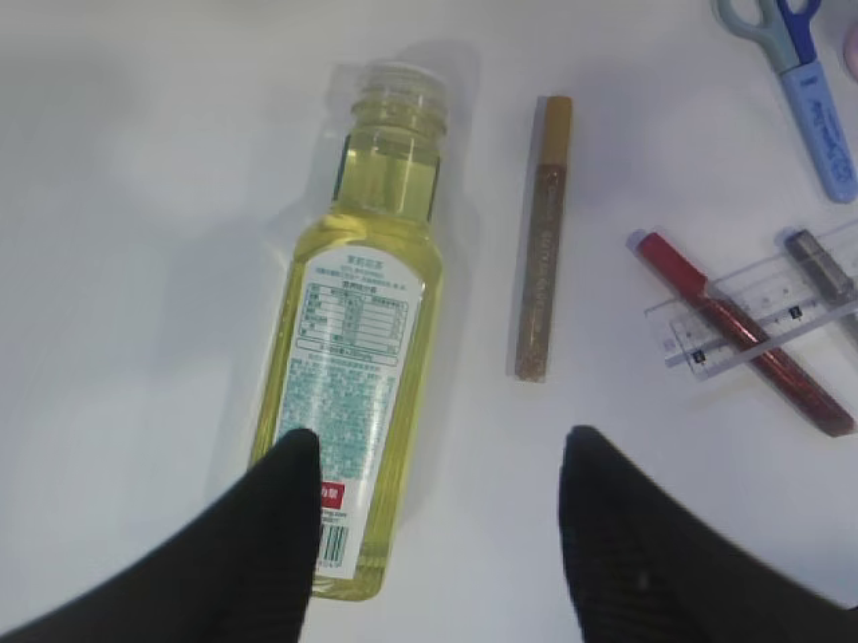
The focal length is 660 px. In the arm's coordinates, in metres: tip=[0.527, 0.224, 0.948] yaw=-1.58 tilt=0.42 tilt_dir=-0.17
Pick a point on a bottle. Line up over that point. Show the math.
Bottle: pixel (358, 350)
Going straight down, the gripper lands at: (413, 400)
Offset right in the picture ≈ -0.021 m
Offset up in the picture ≈ 0.019 m
Picture right, in the arm's axes = (cos(yaw), sin(yaw)) = (cos(-1.58), sin(-1.58)) = (-0.009, -1.000)
Picture up, in the arm's axes = (-sin(yaw), cos(yaw)) = (1.000, -0.009)
Move = offset right * picture right + offset up * picture up = -0.021 * (-0.009, -1.000) + 0.019 * (1.000, -0.009) = (0.019, 0.021) m
Target = tip + move = (0.527, 0.224) + (0.019, 0.021) = (0.546, 0.245) m
Distance to move = sqrt(0.019^2 + 0.021^2) = 0.028 m
Already lined up (within 0.02 m)? 0.028 >= 0.02, so no
